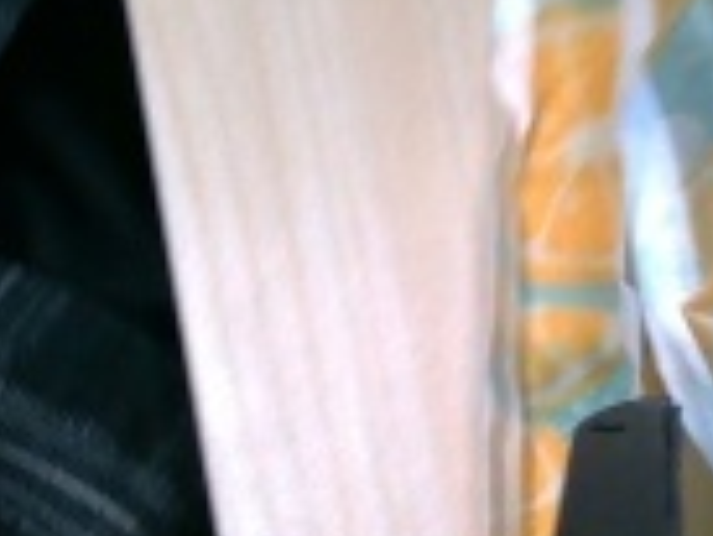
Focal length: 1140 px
Work out how far the spot at pixel (507,70) is from the camera's viewpoint. I need it in m. Format: JSON
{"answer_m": 0.187}
How much distance separates the camera from the spot at pixel (314,470)? I need it in m. Format: JSON
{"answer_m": 0.166}
The spot at pixel (632,361) vs the spot at pixel (148,54): is the first one nearer the camera? Format: JSON
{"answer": true}
How far does the camera sit from the spot at pixel (439,408)? I need it in m. Format: JSON
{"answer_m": 0.165}
How far away from the viewer does the spot at pixel (616,424) sit? I need it in m. Format: JSON
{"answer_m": 0.095}
